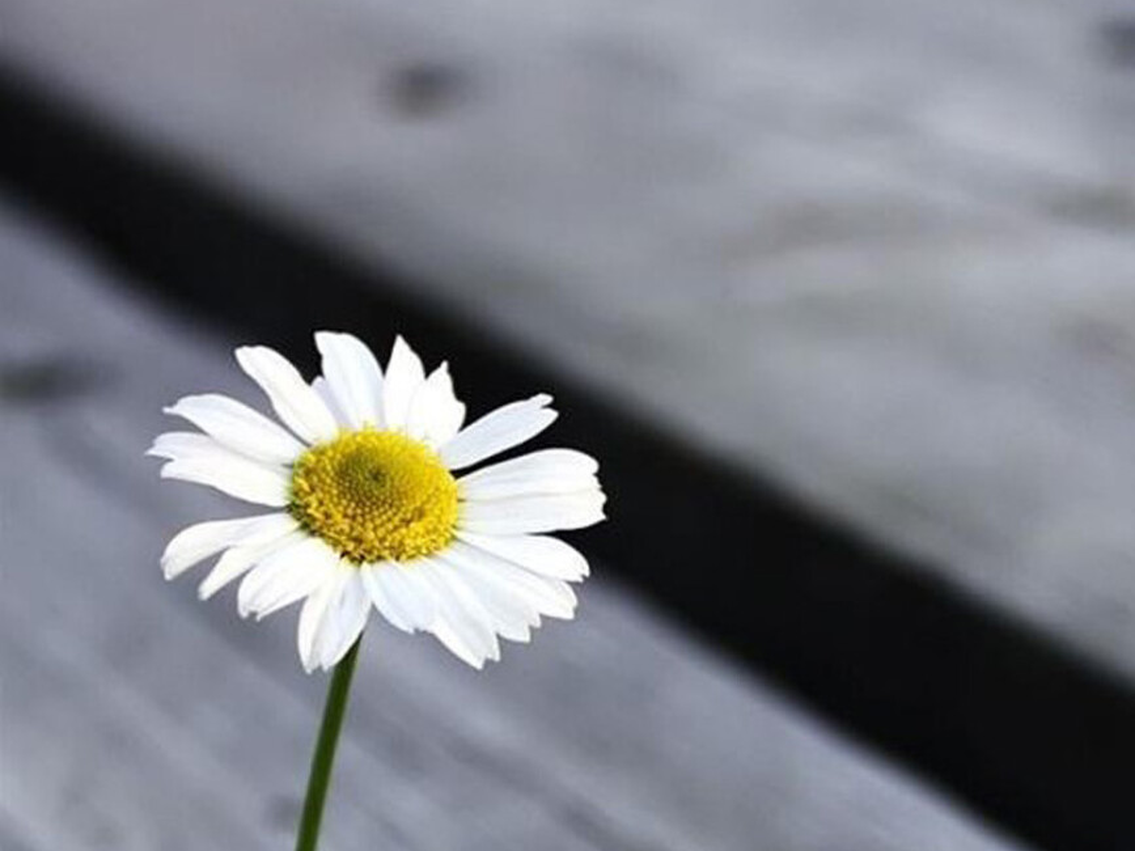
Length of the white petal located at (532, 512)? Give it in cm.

1.3 cm

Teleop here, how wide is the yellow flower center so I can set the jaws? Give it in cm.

1.5 cm

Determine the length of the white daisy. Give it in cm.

3.9 cm

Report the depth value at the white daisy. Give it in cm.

36.6 cm

